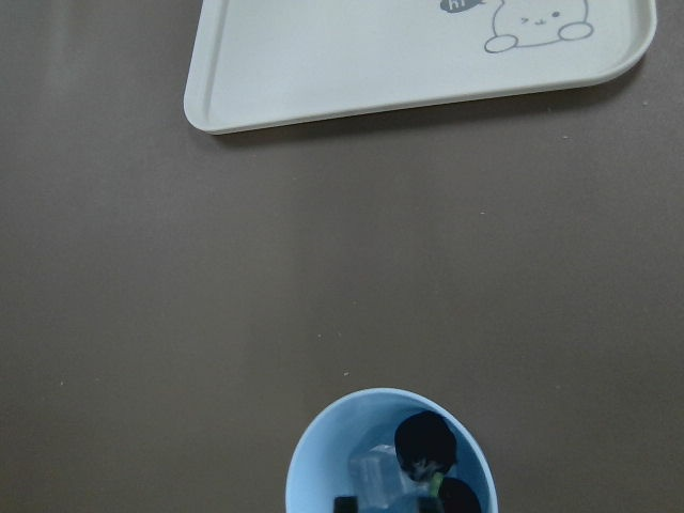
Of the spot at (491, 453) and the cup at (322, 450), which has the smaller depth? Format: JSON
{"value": "cup at (322, 450)"}
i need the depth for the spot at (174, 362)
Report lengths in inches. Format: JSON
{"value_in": 12.9}
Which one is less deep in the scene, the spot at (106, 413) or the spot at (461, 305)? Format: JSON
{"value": "spot at (461, 305)"}
